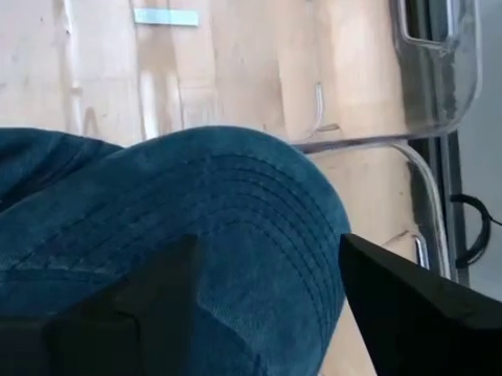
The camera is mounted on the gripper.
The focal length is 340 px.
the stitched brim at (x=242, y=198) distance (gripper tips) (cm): 1.8
